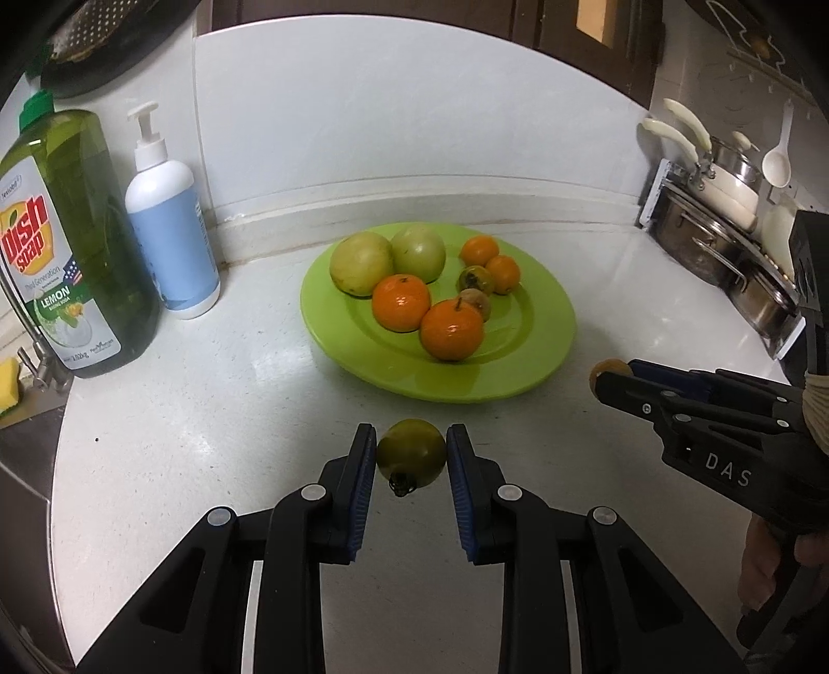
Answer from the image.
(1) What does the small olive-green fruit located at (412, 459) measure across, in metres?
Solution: 0.027 m
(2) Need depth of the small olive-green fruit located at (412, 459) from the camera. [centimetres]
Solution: 11.0 cm
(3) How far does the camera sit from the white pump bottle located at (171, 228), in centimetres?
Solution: 17.1 cm
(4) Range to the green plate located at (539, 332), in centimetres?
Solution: 23.2 cm
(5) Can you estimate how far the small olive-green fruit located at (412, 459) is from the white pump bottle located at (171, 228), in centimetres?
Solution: 22.6 cm
